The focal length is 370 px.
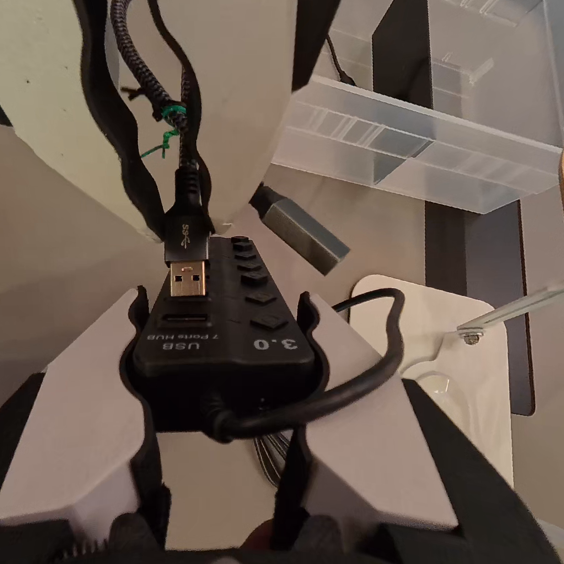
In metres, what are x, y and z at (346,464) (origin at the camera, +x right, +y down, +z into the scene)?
(0.011, 0.035, 0.069)

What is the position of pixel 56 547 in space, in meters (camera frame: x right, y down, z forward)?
(-0.035, 0.041, 0.047)

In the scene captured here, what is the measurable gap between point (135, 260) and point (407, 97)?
0.903 ft

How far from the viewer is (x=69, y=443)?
63mm

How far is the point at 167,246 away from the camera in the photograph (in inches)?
4.79

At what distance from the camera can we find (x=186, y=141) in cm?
13.6

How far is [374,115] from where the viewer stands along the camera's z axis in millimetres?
294

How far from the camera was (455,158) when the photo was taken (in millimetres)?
342

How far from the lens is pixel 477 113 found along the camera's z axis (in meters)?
0.475

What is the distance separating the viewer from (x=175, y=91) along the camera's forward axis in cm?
34.3

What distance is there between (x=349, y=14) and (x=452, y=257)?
270mm

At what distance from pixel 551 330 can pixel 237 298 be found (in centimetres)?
41.3

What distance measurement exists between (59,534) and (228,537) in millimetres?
236

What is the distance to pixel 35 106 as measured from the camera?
81 millimetres

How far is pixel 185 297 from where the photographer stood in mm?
119

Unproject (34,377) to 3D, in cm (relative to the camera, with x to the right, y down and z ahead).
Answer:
(-6.0, 2.3, 7.8)
